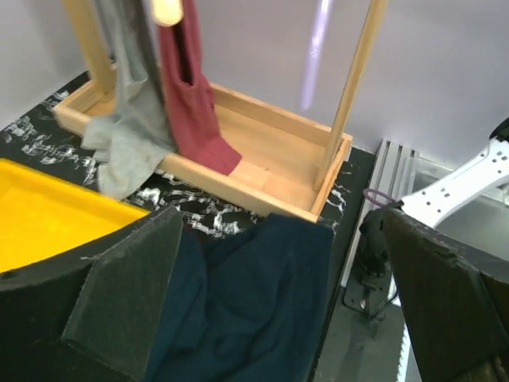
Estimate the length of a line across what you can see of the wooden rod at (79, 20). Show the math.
Real size ≈ 4.4 cm
Edges: (71, 24), (94, 15)
Size in the image = √((94 − 71)² + (24 − 15)²) = 25 px
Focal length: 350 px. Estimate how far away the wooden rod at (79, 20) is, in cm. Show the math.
Distance = focal length × real size ÷ size in the image = 350 × 4.4 ÷ 25 = 61.6 cm
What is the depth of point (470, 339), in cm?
8.1
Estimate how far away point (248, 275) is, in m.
0.515
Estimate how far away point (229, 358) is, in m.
0.462
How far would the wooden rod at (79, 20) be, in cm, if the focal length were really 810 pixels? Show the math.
Distance = focal length × real size ÷ size in the image = 810 × 4.4 ÷ 25 = 142.6 cm
